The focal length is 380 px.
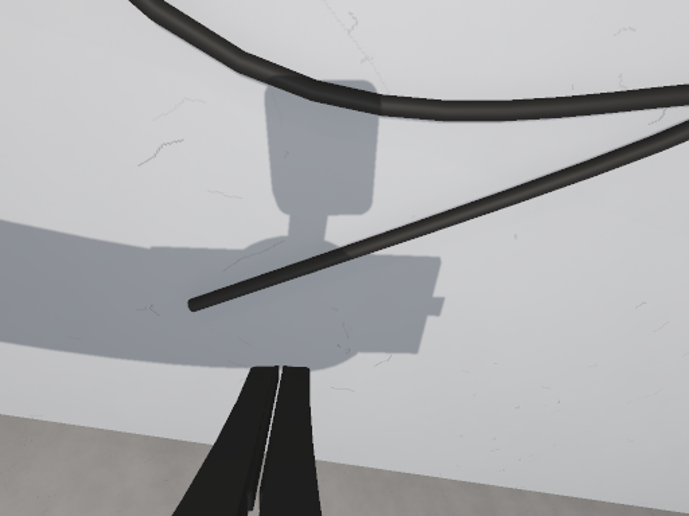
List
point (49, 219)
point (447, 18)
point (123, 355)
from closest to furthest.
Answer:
point (447, 18) < point (49, 219) < point (123, 355)

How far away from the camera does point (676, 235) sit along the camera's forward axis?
164 millimetres

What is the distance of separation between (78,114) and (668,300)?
270 mm

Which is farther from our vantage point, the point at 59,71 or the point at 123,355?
the point at 123,355

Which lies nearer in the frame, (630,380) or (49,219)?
(49,219)

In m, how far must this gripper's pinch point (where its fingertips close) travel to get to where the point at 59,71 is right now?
0.121

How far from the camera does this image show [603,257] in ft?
0.561

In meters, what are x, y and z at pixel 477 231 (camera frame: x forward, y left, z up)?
(0.162, -0.057, 0.011)

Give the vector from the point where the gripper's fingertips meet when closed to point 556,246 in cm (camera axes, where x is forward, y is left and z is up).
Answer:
(6.6, -11.1, 3.6)

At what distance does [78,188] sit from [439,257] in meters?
0.152

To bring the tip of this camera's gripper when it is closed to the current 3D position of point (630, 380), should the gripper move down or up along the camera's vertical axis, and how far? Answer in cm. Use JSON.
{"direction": "down", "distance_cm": 4.4}

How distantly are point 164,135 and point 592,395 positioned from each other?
27.7 centimetres

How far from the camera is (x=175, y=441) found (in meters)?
0.489

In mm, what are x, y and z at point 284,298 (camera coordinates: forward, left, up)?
(185, 30, -20)

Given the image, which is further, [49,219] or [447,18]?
[49,219]

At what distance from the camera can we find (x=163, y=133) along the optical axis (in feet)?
0.445

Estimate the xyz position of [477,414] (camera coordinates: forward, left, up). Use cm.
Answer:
(25.0, -8.8, -10.4)

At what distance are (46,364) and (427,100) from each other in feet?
0.806

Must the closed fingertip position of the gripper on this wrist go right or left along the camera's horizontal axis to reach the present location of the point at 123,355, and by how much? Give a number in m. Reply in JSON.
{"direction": "left", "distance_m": 0.107}

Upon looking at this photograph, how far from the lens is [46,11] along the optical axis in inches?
4.46

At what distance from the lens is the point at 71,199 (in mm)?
152

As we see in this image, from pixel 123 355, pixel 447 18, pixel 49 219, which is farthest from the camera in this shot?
pixel 123 355

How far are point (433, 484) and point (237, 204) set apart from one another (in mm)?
562

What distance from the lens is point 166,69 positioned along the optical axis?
12.3 cm

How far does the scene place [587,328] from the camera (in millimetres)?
200

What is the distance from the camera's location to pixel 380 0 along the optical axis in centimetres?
11.2

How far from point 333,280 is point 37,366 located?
18.3 centimetres
